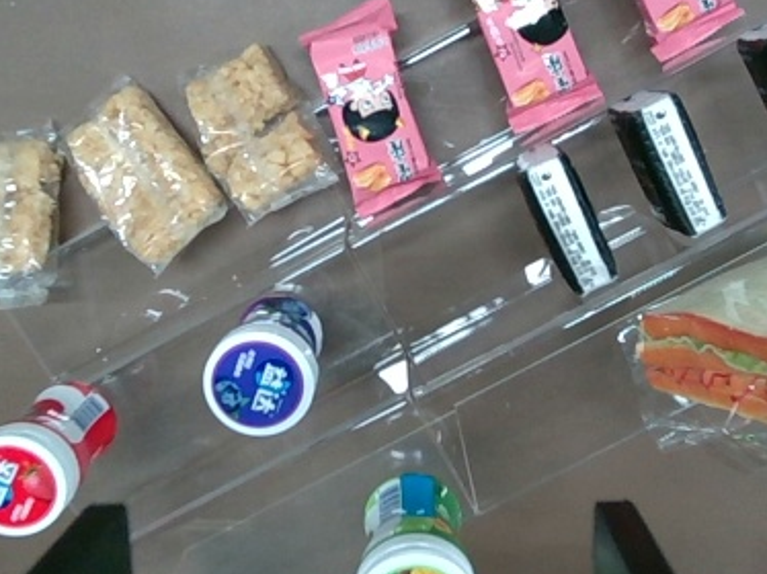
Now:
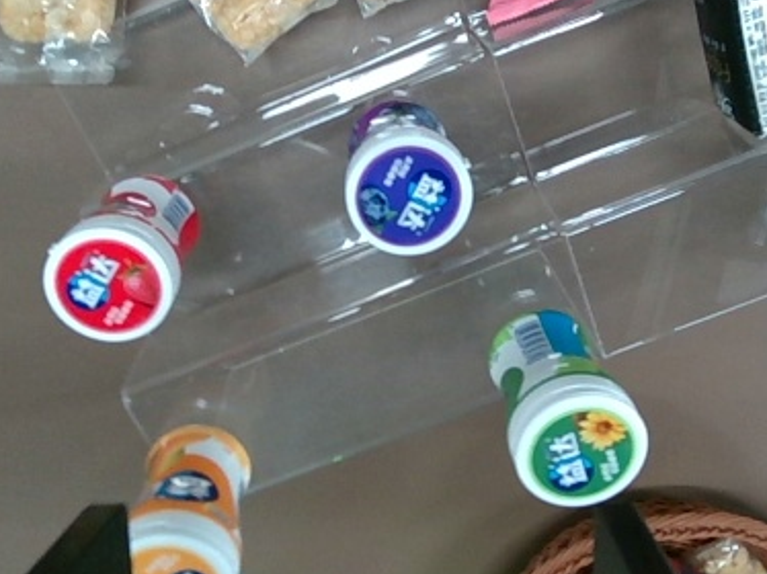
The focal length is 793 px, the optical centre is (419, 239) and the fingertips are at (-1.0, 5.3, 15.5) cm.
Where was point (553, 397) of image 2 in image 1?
[381, 557]
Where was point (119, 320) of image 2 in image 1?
[23, 516]
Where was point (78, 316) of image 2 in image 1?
out of view
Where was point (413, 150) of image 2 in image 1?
[254, 344]
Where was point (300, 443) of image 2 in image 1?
out of view
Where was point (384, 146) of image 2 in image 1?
[230, 343]
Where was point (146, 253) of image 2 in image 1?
[40, 454]
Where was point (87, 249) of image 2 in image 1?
out of view
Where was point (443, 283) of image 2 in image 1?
[328, 456]
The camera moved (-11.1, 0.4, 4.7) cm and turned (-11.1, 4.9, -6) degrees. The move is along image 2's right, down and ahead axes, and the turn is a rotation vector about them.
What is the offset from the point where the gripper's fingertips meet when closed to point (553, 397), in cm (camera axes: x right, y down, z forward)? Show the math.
Same point in image 1: (381, 557)
Lens distortion: small
With the camera's turn undone = (381, 557) rotated by (11.1, -4.9, 6) degrees = (293, 383)
Shift in x = 293 − 553 = -260 px
Pixels from centre = 293 − 419 = -126 px
Depth = (focal length × move right − pixels from centre × move ahead) ÷ shift = (793 × (-11.1) − (-126) × 4.7) ÷ (-260) = (-8802.3 − (-592.2)) ÷ (-260) = -8210.1 ÷ (-260) = 31.6 cm
Right of the camera = (x − centre x) × depth ÷ focal length = (553 − 419) × 31.6 ÷ 793 = 5.3 cm
Down from the camera = (y − centre y) × depth ÷ focal length = (397 − 239) × 31.6 ÷ 793 = 6.3 cm
Offset = (right, down, depth) − fingertips = (5.3, 6.3, 31.6) − (-1.0, 5.3, 15.5) = (6.3, 1.0, 16.1) cm
If I closed now, would that point be between the fingertips? no
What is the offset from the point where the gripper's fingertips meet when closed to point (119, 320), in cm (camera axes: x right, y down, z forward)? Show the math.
Same point in image 1: (23, 516)
Lens distortion: small
With the camera's turn undone = (23, 516) rotated by (11.1, -4.9, 6) degrees = (-66, 316)
Shift in x = -66 − 119 = -185 px
Pixels from centre = -66 − 419 = -485 px
Depth = (focal length × move right − pixels from centre × move ahead) ÷ shift = (793 × (-11.1) − (-485) × 4.7) ÷ (-185) = (-8802.3 − (-2279.5)) ÷ (-185) = -6522.8 ÷ (-185) = 35.3 cm
Right of the camera = (x − centre x) × depth ÷ focal length = (119 − 419) × 35.3 ÷ 793 = -13.4 cm
Down from the camera = (y − centre y) × depth ÷ focal length = (320 − 239) × 35.3 ÷ 793 = 3.6 cm
Offset = (right, down, depth) − fingertips = (-13.4, 3.6, 35.3) − (-1.0, 5.3, 15.5) = (-12.4, -1.7, 19.8) cm
If I closed now, would that point be between the fingertips? no
